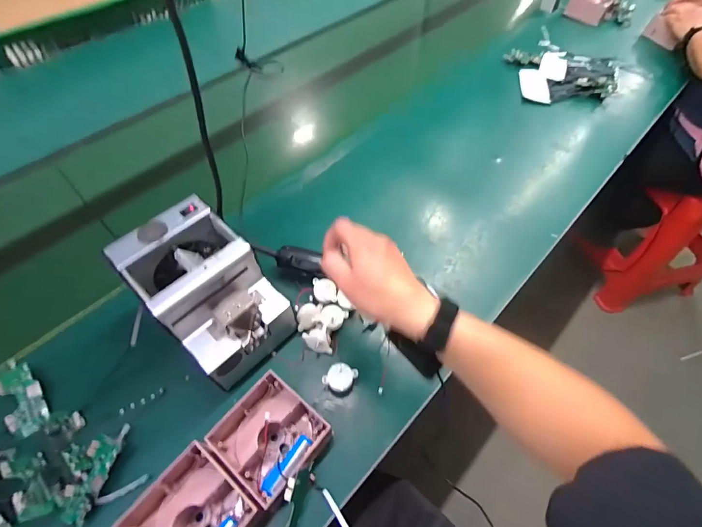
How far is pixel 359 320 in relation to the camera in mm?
523

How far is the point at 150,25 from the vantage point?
1131mm

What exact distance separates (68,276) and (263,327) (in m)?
0.60

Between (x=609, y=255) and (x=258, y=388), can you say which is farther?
(x=609, y=255)

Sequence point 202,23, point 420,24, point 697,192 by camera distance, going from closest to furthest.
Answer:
point 697,192, point 202,23, point 420,24

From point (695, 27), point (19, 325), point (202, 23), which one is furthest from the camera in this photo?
point (202, 23)

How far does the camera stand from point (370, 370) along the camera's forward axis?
49.5 centimetres

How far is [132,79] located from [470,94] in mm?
1156

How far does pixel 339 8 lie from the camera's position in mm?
1261

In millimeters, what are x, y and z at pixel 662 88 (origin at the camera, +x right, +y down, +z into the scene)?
(721, -405, 829)

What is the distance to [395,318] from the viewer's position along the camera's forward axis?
0.35 m

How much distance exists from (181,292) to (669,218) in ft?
4.17

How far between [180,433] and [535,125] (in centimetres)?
88.5

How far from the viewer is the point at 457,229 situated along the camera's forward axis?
2.969 feet

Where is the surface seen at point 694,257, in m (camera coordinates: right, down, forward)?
(1.202, -0.020, 1.264)

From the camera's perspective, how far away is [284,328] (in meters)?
0.51

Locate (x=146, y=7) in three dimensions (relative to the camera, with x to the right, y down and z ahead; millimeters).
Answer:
(-612, -766, 1092)

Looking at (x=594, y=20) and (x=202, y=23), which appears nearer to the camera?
(x=594, y=20)

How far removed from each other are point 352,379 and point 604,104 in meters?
0.83

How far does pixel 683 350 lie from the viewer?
1168mm

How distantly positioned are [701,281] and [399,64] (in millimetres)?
1307

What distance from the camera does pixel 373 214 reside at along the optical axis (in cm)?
91.4

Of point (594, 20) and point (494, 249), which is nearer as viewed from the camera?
point (494, 249)
